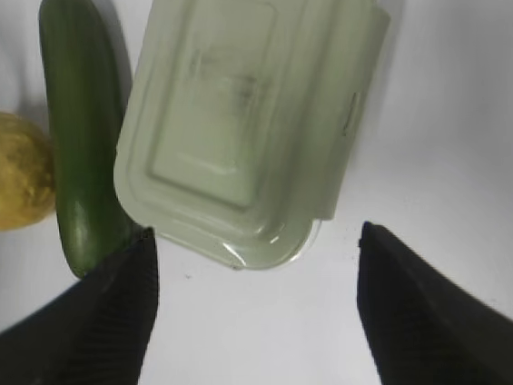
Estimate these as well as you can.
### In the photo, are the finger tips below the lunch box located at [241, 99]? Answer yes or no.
yes

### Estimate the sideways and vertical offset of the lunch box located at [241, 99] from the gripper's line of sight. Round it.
0.00 m to the left, then 0.02 m up

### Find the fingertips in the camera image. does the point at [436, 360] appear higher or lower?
lower

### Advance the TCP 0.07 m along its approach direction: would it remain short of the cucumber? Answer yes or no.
yes

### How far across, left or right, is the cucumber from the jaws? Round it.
0.10 m to the left

